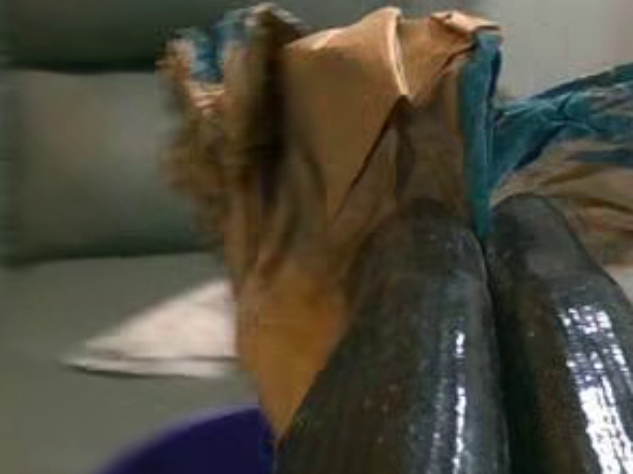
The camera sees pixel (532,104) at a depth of 0.119 meters.
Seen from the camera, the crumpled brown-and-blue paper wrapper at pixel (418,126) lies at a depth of 0.106 meters.
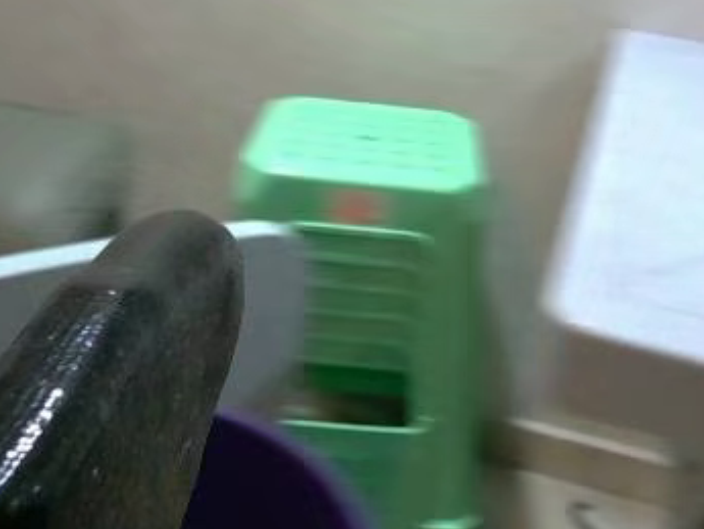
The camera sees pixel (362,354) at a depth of 0.949 meters.
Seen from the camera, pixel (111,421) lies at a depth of 0.067 meters.
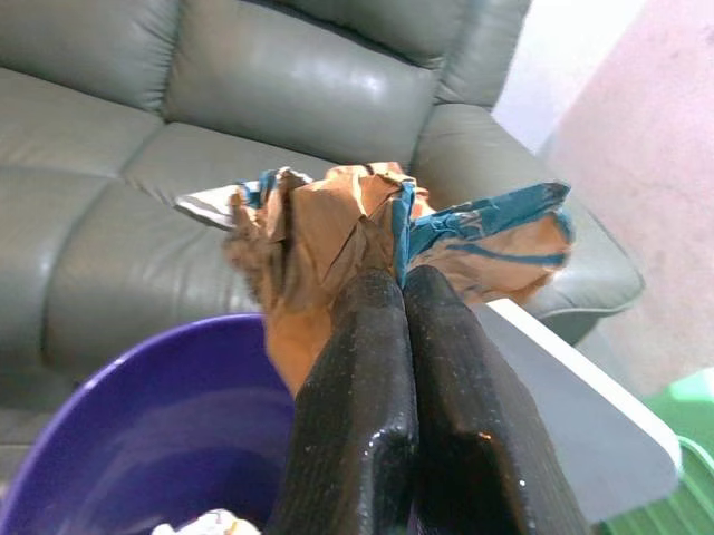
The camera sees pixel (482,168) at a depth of 0.823 meters.
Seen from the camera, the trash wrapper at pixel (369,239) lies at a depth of 0.109 meters.
